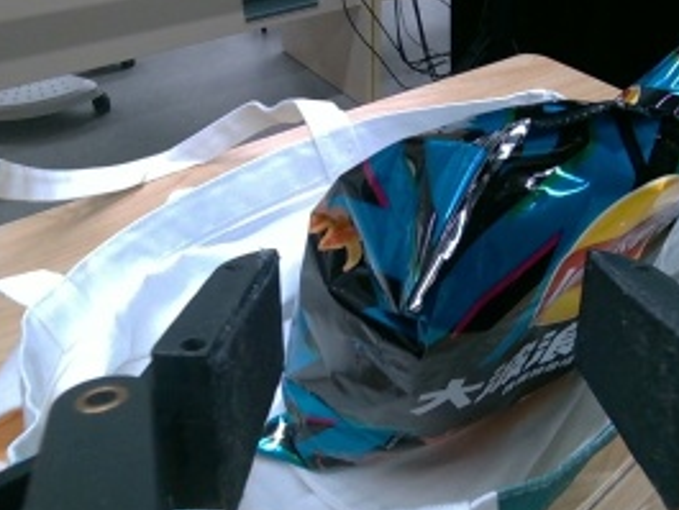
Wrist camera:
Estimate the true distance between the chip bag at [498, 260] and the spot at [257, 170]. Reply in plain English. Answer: The distance is about 21.0 cm.
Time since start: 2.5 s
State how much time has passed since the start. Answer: 2.5 s
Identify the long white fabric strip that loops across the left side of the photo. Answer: It is a handle of the white cloth bag.
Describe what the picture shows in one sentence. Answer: Two black gripper fingers are positioned around a shiny blue and black snack bag lying in an open white tote bag on a wooden table.
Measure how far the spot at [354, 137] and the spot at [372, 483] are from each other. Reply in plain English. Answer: 18.7 cm
